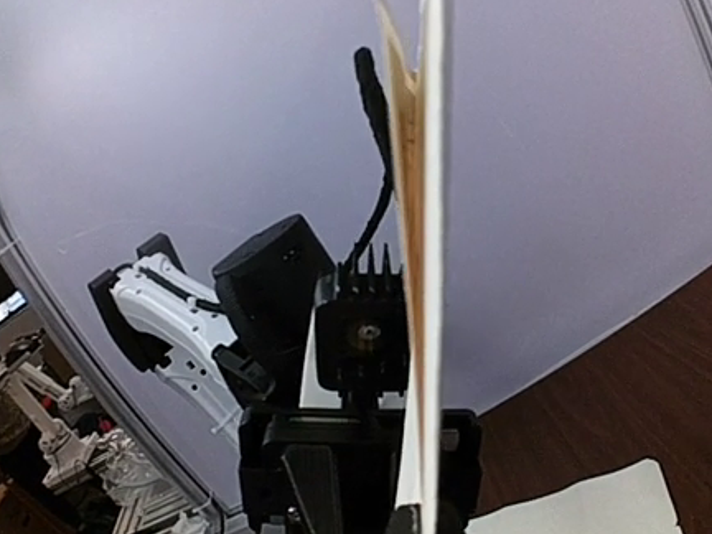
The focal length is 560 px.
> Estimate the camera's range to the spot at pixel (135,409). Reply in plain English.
The range from the camera to the spot at pixel (135,409) is 29.8 in.
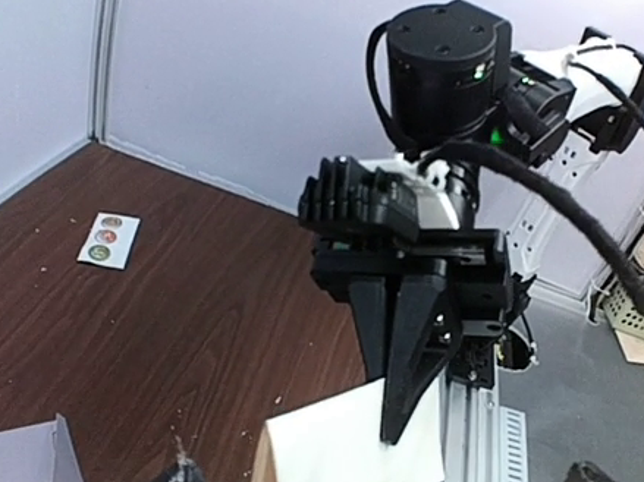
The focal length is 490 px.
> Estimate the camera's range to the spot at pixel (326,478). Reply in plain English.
The range from the camera to the spot at pixel (326,478) is 6.4 in.
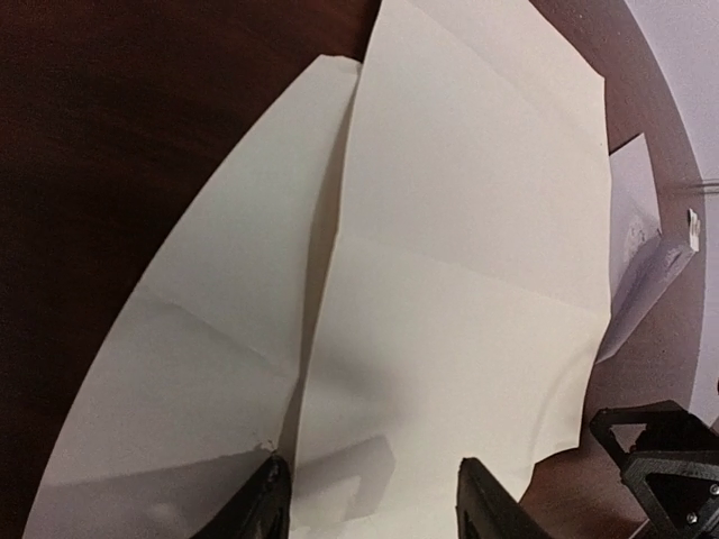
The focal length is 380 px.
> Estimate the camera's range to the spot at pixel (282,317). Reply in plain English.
The range from the camera to the spot at pixel (282,317) is 3.7 in.
